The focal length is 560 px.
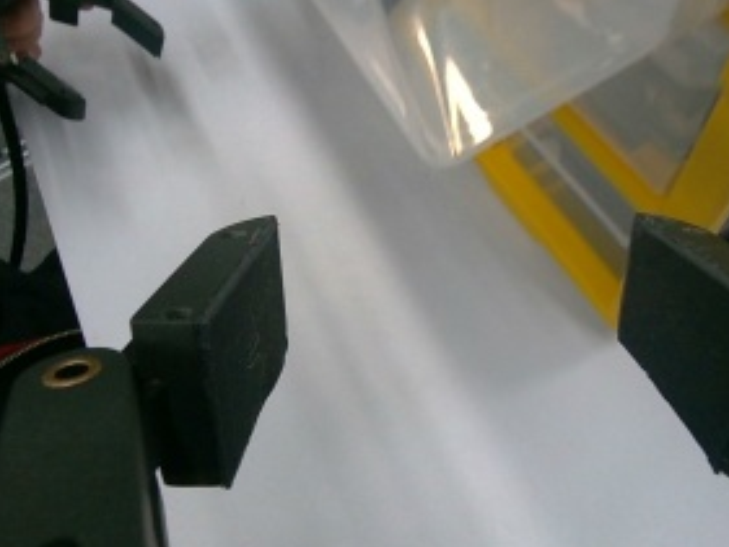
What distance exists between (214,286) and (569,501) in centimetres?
25.4

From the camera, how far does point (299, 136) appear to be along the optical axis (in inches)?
15.92

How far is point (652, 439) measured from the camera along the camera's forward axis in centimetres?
27.6

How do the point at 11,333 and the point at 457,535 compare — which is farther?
the point at 11,333

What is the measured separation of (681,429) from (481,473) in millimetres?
105

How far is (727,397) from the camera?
74 millimetres

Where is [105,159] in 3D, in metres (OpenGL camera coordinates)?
(-0.193, 0.086, -0.438)

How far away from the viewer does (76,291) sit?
0.395 m

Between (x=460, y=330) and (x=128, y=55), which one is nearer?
(x=460, y=330)

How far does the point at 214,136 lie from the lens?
0.423 meters

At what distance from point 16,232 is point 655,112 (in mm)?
621

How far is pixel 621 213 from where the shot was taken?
23.3cm

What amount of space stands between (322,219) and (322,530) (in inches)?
7.31

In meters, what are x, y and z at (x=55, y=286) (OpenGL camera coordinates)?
(-0.230, -0.010, -0.442)

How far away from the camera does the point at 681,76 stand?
0.165 m

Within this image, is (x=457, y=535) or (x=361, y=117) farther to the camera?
(x=361, y=117)

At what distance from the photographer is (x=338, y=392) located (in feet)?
1.057
